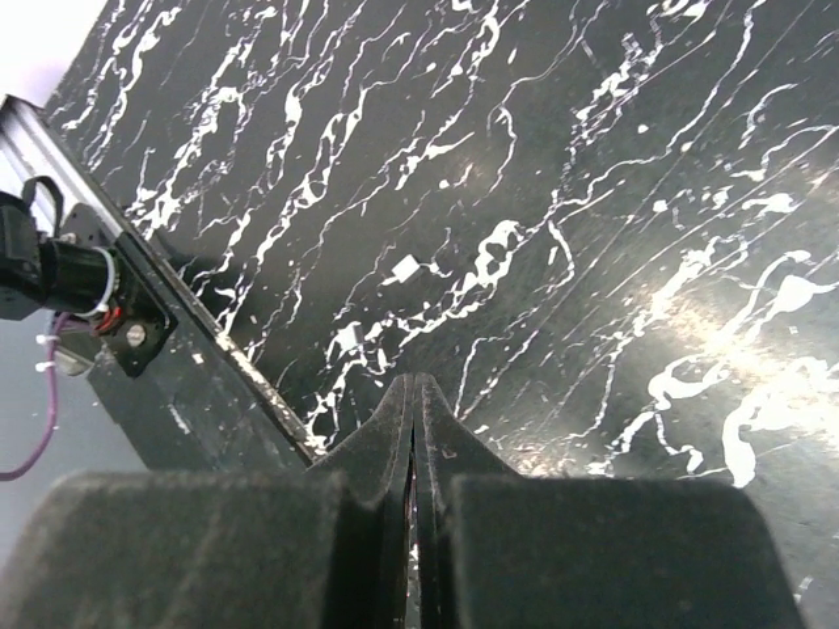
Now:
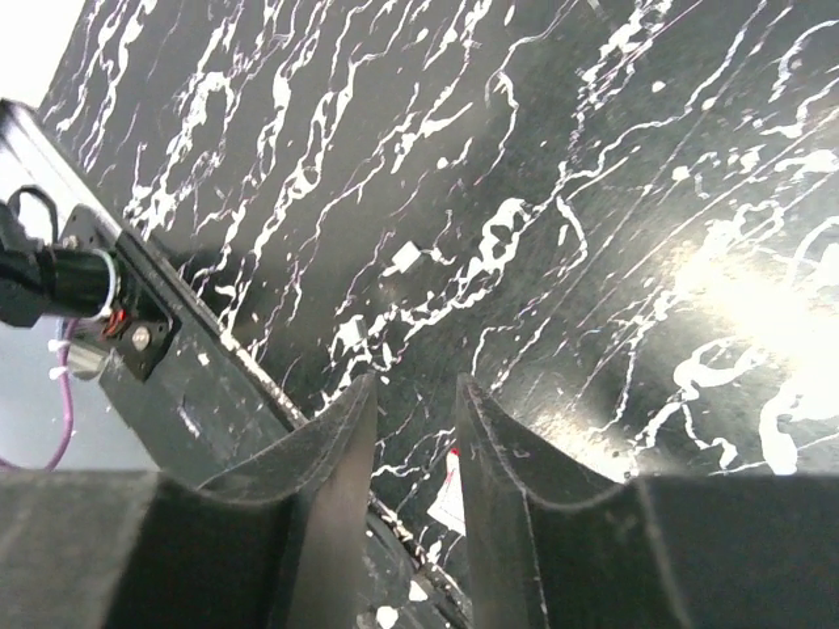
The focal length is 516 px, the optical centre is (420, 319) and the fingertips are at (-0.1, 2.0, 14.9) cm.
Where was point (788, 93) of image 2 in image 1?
[754, 143]
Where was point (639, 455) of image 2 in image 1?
[614, 459]
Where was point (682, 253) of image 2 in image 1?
[659, 277]
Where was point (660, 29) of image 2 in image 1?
[646, 79]
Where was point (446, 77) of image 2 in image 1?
[451, 107]
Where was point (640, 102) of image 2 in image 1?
[626, 142]
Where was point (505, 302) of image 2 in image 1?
[497, 314]
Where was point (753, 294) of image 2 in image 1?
[720, 316]
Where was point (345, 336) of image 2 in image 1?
[342, 341]
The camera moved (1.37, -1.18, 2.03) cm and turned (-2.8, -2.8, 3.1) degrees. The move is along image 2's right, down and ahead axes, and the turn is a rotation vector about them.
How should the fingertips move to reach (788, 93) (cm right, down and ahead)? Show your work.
In image 1: (754, 143)
Lens distortion: small
Corrected for the turn = (754, 143) rotated by (2.8, 2.8, -3.1) degrees = (787, 88)
Parallax in y = 88 - 93 = -5 px, too small to triangulate
Depth by eye ≈ 23.9 cm
Right of the camera ≈ 17.3 cm
Down from the camera ≈ -10.6 cm
Offset = (right, down, depth) - fingertips = (17.3, -10.6, 23.9) - (-0.1, 2.0, 14.9) = (17.4, -12.6, 9.0) cm
Is that point where the fingertips would close? no
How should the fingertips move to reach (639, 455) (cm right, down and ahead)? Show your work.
In image 1: (614, 459)
Lens distortion: small
Corrected for the turn = (614, 459) rotated by (2.8, 2.8, -3.1) degrees = (648, 423)
Parallax in y = 423 - 455 = -32 px
Pixels from centre = 423 - 319 = 104 px
Depth = (focal length * move down - pixels from centre * move ahead) / parallax = (516 * (-1.18) - 104 * 2.03) / (-32) = (-608.88 - 211.12) / (-32) = -820 / (-32) = 25.6 cm
Right of the camera = (x - centre x) * depth / focal length = (639 - 420) * 25.6 / 516 = 10.9 cm
Down from the camera = (y - centre y) * depth / focal length = (455 - 319) * 25.6 / 516 = 6.7 cm
Offset = (right, down, depth) - fingertips = (10.9, 6.7, 25.6) - (-0.1, 2.0, 14.9) = (11.0, 4.7, 10.7) cm
Is that point where the fingertips would close? no
